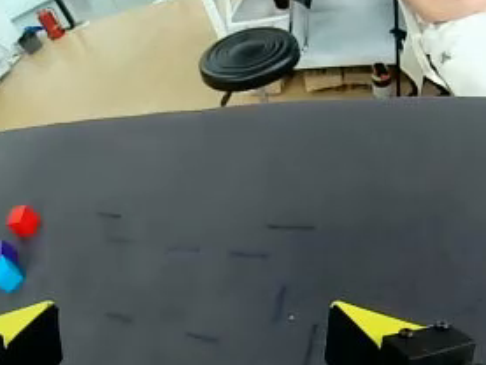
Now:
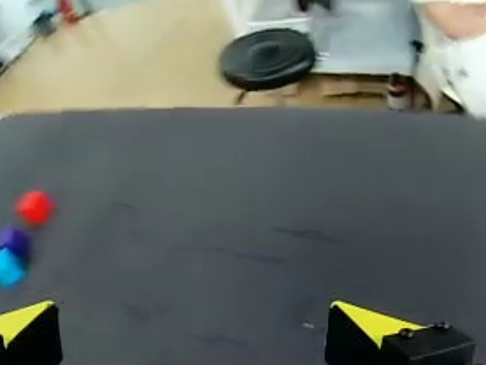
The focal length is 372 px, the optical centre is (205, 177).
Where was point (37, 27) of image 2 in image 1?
[23, 44]
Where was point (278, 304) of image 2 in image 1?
[263, 299]
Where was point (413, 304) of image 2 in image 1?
[404, 295]
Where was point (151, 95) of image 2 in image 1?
[140, 103]
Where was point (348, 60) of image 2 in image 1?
[331, 54]
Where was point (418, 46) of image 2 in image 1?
[400, 34]
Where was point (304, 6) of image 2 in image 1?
[282, 3]
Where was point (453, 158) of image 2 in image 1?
[435, 141]
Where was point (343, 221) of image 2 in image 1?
[325, 212]
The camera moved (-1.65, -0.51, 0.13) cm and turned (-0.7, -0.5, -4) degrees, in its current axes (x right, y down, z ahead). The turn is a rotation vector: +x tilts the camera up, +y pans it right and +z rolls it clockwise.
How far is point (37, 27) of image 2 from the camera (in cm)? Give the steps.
In image 1: (23, 44)
Lens distortion: too large to triangulate
Depth ≈ 430.5 cm
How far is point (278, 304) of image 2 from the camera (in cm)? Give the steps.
In image 1: (263, 299)
Lens distortion: too large to triangulate
Depth ≈ 29.1 cm
